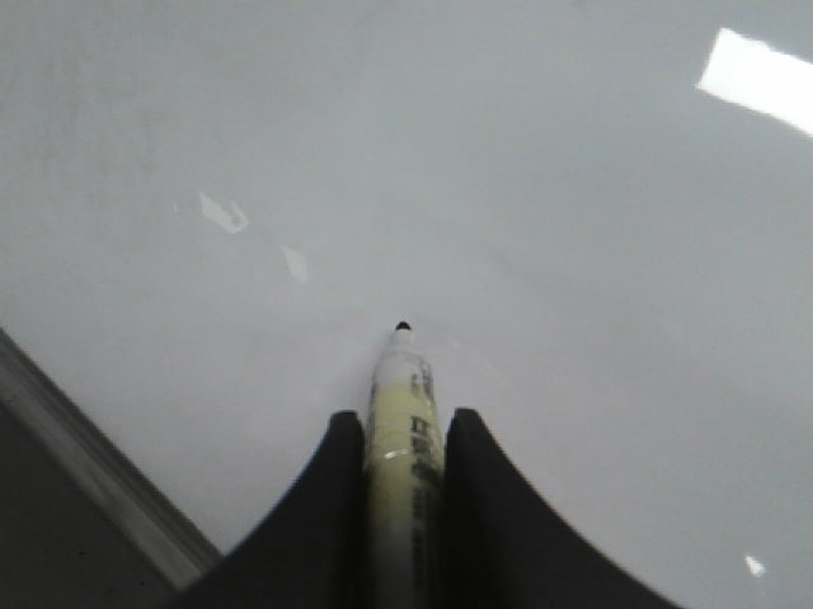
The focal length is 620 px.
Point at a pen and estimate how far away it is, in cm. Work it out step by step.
Location: (404, 444)
Edge pixels: (365, 465), (442, 465)
Apparent size = 442 − 365 = 77 px
True size ≈ 1.2 cm
Distance = focal length × true size / apparent size = 620 × 1.2 / 77 = 9.7 cm
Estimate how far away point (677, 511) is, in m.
0.175
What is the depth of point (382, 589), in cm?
8.4
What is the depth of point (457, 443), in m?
0.100
